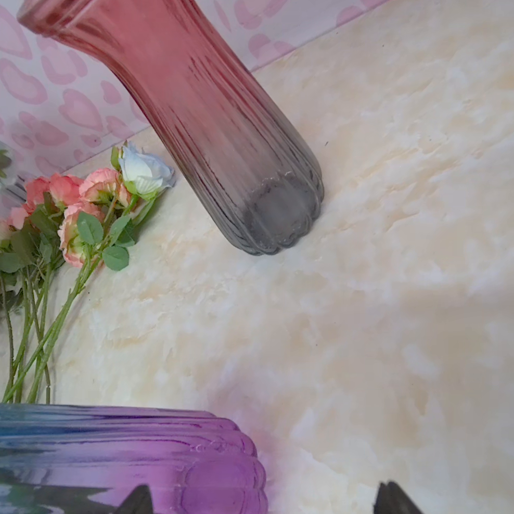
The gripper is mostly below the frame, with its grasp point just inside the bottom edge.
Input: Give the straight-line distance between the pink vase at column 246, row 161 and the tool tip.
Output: 211mm.
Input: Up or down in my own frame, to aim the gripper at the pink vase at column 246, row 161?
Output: Up.
